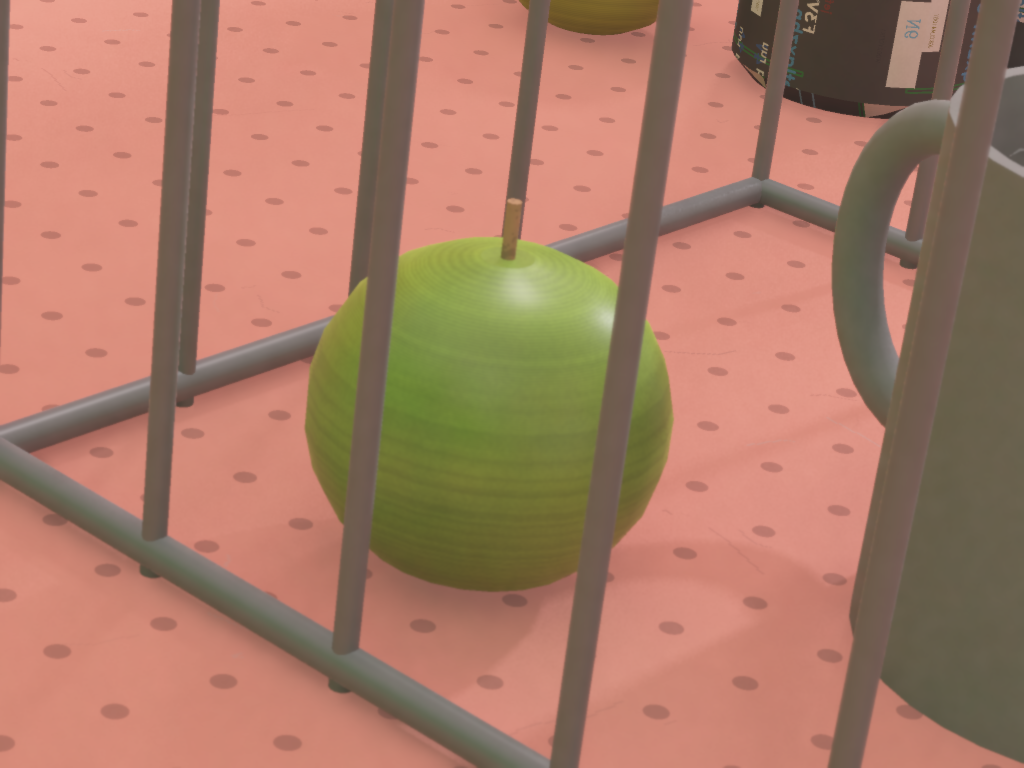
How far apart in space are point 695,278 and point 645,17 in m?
0.17

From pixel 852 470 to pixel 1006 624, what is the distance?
99 millimetres

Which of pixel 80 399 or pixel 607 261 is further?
pixel 607 261

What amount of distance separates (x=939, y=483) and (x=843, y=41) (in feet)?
0.99

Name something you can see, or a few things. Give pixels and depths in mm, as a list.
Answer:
- mug (973, 431): 390 mm

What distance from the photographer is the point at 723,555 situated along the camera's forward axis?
1.486ft

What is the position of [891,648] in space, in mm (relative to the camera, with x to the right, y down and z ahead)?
(64, 44, 416)

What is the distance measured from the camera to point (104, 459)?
459mm

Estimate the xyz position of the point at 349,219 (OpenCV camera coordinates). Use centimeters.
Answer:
(-3.8, -3.9, 58.1)

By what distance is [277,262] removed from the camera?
0.55 metres

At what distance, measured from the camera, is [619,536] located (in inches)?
16.48

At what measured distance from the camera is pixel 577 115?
667 millimetres

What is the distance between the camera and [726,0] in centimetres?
78.5

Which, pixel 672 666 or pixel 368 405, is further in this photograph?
pixel 672 666

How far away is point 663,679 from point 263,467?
0.10m

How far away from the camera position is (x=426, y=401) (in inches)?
15.68

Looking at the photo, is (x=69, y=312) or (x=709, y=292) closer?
(x=69, y=312)

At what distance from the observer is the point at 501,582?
414 mm
